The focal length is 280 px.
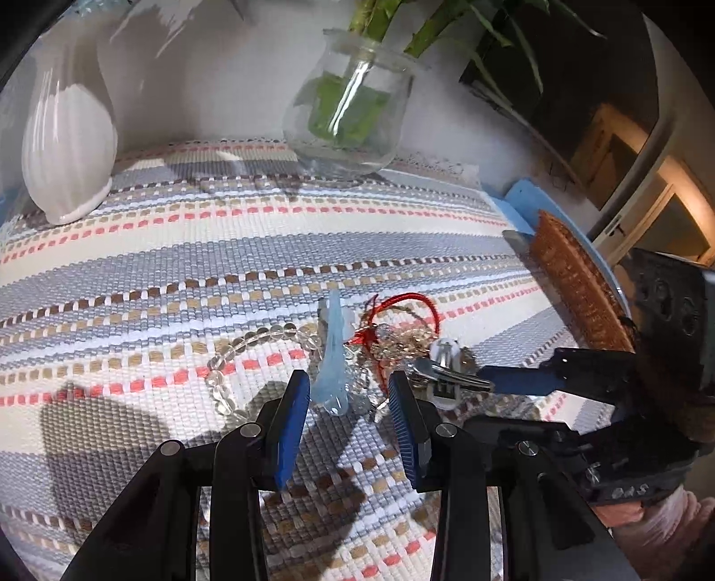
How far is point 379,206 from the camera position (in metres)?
0.272

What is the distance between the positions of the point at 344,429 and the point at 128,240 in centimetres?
19.0

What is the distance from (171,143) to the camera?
0.225m

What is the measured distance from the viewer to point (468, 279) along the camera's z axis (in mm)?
253

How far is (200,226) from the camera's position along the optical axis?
17.5cm

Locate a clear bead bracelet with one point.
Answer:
(249, 341)

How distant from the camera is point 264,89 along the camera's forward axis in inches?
8.98

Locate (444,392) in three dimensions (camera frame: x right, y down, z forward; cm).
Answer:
(5.2, 4.9, 14.4)

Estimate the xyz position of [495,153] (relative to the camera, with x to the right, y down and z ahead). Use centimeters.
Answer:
(29.1, -30.9, 44.4)

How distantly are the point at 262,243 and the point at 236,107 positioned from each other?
19.7 centimetres

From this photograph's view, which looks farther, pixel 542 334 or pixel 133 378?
pixel 542 334

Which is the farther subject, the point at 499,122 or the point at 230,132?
the point at 499,122

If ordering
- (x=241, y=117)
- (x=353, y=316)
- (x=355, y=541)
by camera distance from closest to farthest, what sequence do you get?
(x=355, y=541) → (x=353, y=316) → (x=241, y=117)

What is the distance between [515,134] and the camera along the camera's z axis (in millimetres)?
410

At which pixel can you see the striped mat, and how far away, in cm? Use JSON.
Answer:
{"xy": [188, 250], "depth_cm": 15.8}

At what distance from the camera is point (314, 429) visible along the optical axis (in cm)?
12.6

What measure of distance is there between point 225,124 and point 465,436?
35.3cm

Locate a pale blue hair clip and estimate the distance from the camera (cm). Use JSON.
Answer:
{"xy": [333, 358], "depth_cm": 14.2}

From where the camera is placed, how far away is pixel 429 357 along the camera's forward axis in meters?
0.164

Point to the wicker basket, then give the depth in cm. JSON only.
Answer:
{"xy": [577, 285], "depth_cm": 29.0}

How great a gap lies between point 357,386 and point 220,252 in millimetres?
124
